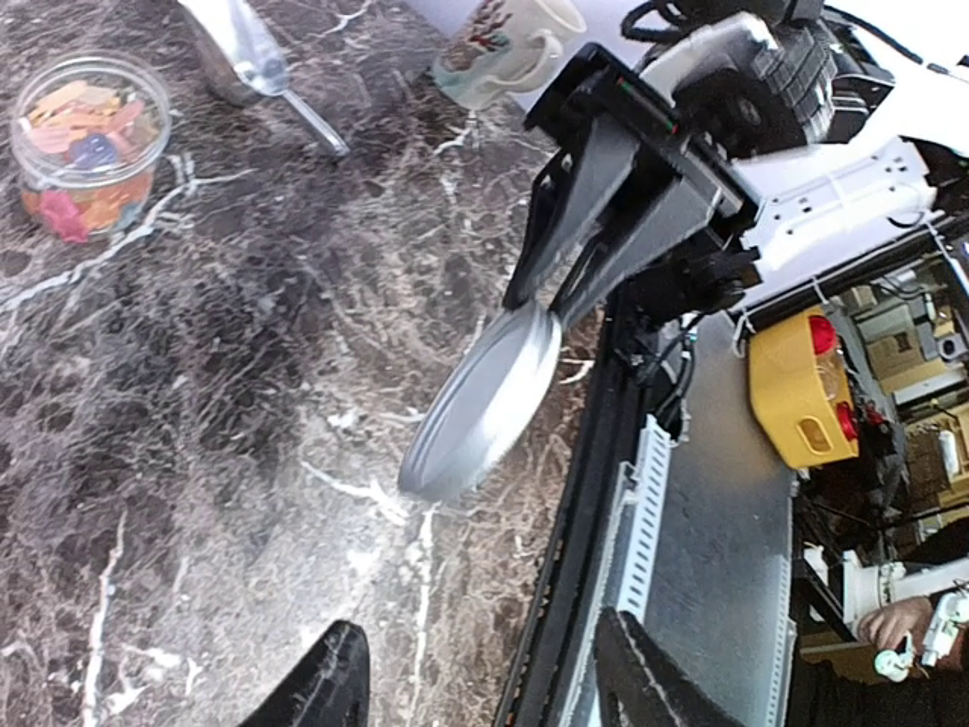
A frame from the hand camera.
A point further along the ray from the jar at pixel (93,117) past the round whitish lid at pixel (489,400) lies on which side of the round whitish lid at pixel (489,400), right or left?

Right.

Which direction, left or right, is a sideways-moving arm going if it passes over the metal scoop at pixel (247,71) before the jar at pixel (93,117)?

Left.

Suppose the metal scoop at pixel (247,71) is centered in the frame; which way should the camera turn to center the round whitish lid at pixel (489,400) instead, left or right?

Right.

A robot ignoring depth compares the image sizes of the round whitish lid at pixel (489,400) and the metal scoop at pixel (247,71). Would it overestimate or underestimate the true size of the metal scoop at pixel (247,71) relative to the round whitish lid at pixel (489,400)?

Underestimate.

